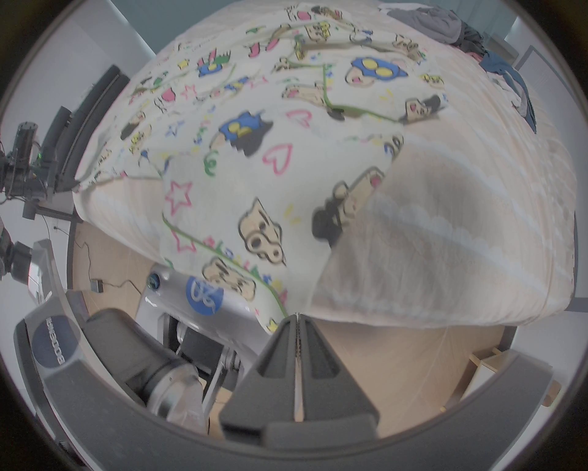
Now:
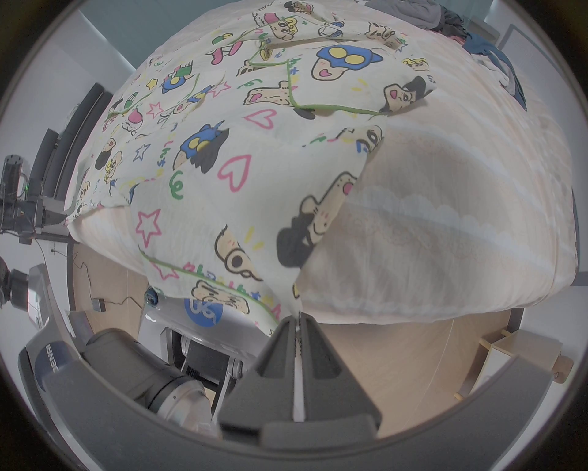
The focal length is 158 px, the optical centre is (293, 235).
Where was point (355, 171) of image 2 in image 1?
[382, 168]
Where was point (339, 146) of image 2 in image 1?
[370, 146]
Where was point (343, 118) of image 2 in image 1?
[370, 122]
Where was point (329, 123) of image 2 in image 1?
[357, 125]
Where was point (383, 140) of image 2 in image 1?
[402, 146]
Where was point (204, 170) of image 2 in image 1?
[247, 153]
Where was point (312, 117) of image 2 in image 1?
[342, 119]
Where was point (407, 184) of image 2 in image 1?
[421, 186]
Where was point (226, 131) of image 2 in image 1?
[270, 121]
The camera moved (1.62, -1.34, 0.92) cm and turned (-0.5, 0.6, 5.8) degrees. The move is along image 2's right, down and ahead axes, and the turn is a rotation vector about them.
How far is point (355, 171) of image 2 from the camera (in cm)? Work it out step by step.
Same point in image 1: (382, 168)
Lens distortion: too large to triangulate
Depth ≈ 8.0 cm
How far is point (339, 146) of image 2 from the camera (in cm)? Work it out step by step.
Same point in image 1: (370, 146)
Lens distortion: too large to triangulate
Depth ≈ 8.0 cm
